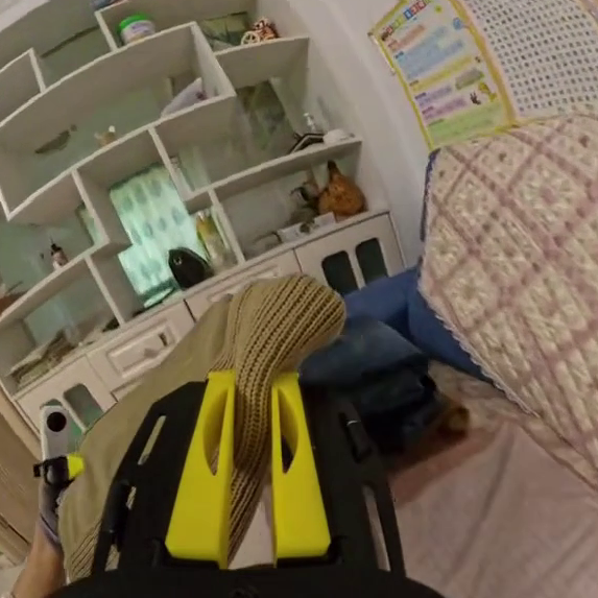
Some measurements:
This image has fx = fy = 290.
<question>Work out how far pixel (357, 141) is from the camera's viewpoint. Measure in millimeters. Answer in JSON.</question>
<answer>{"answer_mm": 1358}</answer>
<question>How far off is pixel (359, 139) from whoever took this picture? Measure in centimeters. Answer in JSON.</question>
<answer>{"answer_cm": 135.4}</answer>
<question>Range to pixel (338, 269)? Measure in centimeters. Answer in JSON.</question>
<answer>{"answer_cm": 141.5}</answer>
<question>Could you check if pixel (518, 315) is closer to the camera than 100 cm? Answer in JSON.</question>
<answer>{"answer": true}</answer>
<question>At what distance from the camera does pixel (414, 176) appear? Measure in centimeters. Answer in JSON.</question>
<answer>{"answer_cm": 129.2}</answer>
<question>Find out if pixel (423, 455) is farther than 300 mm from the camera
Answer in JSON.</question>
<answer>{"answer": true}</answer>
